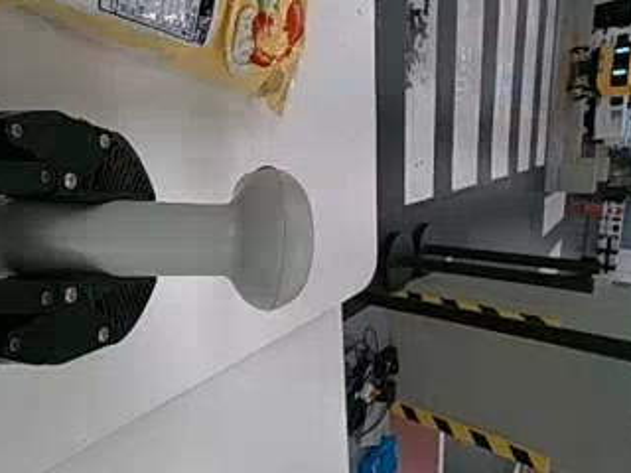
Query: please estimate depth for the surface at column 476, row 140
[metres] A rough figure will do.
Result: about 3.26 m
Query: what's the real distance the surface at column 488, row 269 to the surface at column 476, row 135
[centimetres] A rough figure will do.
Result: about 156 cm
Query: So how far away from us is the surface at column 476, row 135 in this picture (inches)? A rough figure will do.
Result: about 128 in
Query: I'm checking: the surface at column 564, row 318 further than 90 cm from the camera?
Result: yep
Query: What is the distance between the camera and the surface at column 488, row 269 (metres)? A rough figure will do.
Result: about 2.03 m
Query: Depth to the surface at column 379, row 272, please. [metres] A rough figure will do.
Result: about 2.23 m
